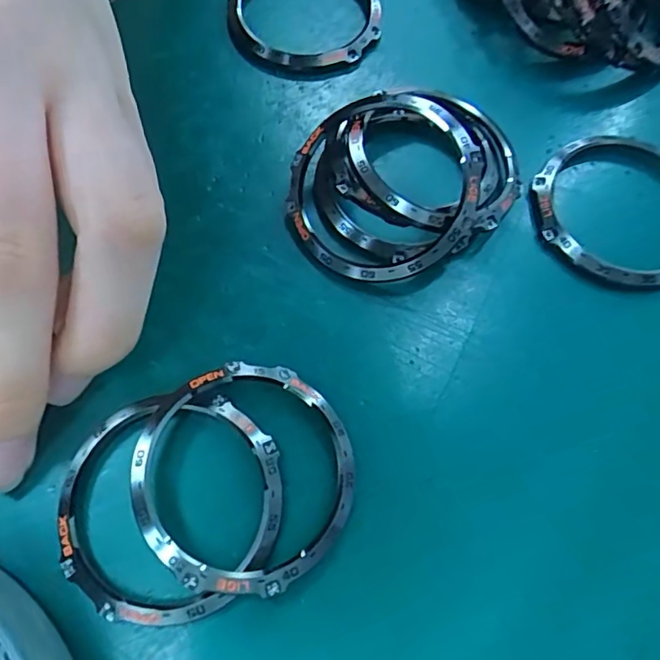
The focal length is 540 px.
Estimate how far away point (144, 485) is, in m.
0.112
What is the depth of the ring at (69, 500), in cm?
11.4
